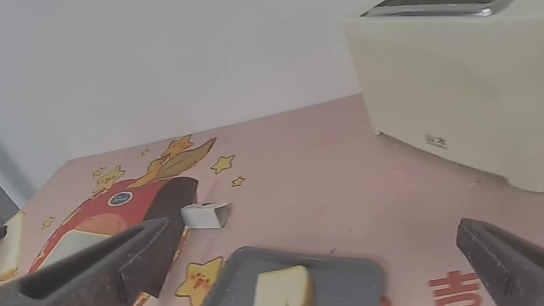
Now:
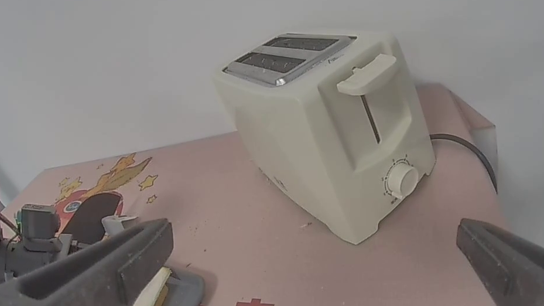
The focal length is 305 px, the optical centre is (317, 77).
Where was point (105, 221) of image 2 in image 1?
[185, 211]
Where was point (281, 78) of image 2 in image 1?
[485, 8]
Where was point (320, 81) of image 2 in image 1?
out of view
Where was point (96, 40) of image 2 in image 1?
[156, 1]
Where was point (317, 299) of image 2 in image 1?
hidden
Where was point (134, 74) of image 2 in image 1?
[203, 39]
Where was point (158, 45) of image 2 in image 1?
[239, 4]
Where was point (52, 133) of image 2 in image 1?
[83, 117]
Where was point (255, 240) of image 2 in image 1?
[415, 209]
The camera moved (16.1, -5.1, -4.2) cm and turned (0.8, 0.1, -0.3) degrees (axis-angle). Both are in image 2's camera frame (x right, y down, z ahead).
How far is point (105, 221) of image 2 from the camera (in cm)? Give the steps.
Same point in image 1: (185, 211)
Lens distortion: too large to triangulate
Depth by eye ≈ 37.6 cm
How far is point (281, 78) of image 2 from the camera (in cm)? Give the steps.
Same point in image 1: (485, 8)
Lens distortion: too large to triangulate
Depth by eye ≈ 25.5 cm
